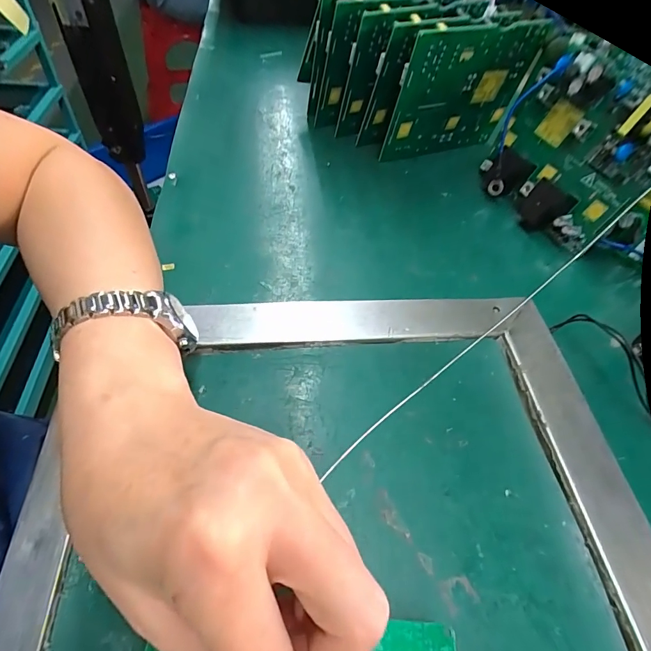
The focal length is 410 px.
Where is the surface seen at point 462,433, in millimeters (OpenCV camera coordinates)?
(77, 61, 232)

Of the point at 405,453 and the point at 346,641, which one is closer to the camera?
the point at 346,641

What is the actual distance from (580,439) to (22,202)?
349 millimetres

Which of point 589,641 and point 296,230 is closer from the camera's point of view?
point 589,641

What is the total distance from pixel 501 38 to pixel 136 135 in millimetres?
576

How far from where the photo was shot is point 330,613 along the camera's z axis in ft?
0.358

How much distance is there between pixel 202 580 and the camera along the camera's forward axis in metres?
0.101

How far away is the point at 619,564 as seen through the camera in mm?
192

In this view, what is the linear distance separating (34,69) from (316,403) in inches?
50.76

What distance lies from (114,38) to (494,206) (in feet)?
1.829

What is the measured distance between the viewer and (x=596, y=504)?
0.208 meters

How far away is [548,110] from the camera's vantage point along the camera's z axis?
346 millimetres

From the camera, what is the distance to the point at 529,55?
1.164 feet

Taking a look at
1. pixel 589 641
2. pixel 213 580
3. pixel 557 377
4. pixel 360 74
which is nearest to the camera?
pixel 213 580

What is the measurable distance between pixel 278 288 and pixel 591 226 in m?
0.244

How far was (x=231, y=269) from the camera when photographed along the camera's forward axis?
0.291 metres

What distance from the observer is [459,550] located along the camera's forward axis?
0.195 metres

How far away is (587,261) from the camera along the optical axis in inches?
12.93

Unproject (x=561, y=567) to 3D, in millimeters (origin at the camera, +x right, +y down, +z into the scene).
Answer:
(111, 114, 194)

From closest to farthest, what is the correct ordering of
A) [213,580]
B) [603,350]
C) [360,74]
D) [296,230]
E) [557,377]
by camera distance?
[213,580] < [557,377] < [603,350] < [296,230] < [360,74]

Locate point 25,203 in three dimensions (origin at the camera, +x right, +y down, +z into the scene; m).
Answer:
(-0.178, -0.072, 0.245)

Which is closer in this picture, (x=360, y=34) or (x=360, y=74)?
(x=360, y=34)
